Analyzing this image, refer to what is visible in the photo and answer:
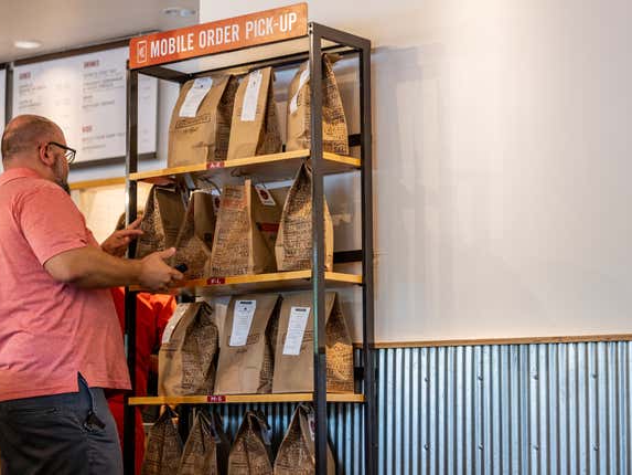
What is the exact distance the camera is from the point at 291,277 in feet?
11.0

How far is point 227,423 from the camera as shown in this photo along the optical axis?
12.7ft

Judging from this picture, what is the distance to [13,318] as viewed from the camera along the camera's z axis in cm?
307

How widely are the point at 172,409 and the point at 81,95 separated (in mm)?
3116

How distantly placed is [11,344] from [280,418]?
1055 mm

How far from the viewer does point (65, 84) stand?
6592mm

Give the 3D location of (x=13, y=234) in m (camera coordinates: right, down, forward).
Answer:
(-0.88, -0.01, 3.11)

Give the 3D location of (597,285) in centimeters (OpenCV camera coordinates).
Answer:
(84, 14, 316)

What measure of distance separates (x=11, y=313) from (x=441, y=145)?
147 cm

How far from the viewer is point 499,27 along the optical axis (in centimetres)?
345

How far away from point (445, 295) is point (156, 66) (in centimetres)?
138

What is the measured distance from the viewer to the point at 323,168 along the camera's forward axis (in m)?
3.56

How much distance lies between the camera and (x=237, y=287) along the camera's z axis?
145 inches

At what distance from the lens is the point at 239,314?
12.2 feet

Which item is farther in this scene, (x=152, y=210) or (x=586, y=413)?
(x=152, y=210)

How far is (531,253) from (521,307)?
0.17 metres

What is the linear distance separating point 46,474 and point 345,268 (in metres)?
1.23

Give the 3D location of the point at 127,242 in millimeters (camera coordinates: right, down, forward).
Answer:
(-656, 17, 3708)

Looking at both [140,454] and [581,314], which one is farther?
[140,454]

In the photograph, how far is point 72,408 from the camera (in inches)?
119
